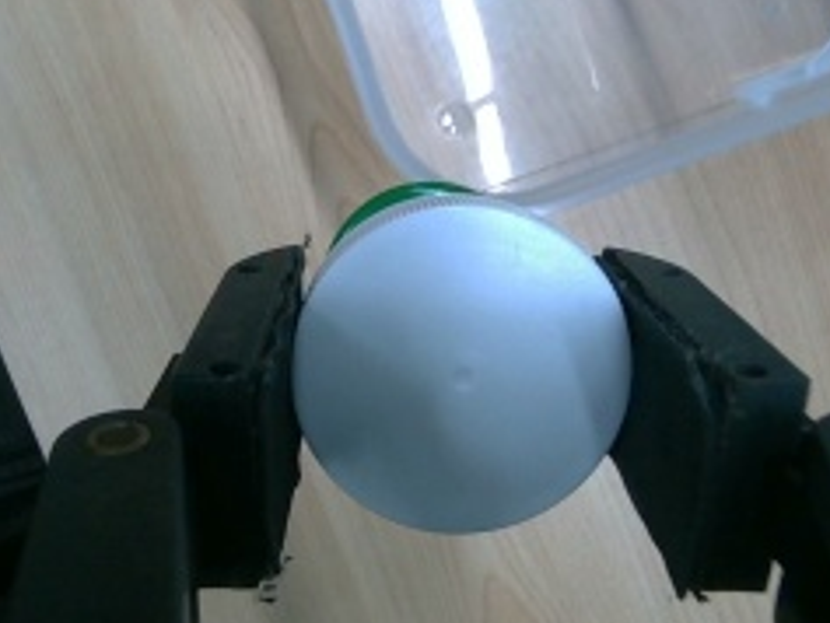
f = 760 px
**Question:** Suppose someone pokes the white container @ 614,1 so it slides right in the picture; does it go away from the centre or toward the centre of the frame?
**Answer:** away from the centre

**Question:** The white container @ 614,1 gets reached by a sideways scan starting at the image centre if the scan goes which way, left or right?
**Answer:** right

